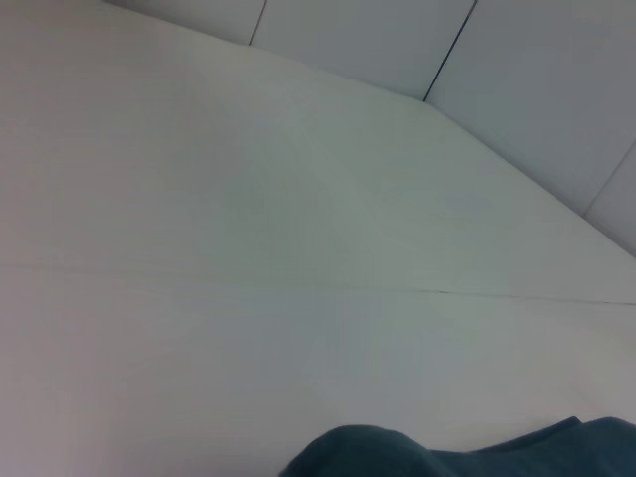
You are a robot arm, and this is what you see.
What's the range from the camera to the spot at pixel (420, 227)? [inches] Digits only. 22.6
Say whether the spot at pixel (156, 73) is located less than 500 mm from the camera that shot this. No.
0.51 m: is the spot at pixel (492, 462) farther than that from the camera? No.
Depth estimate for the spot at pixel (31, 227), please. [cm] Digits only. 32.5
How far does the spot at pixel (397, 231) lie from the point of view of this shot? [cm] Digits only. 53.9
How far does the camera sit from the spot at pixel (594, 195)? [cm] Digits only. 88.0
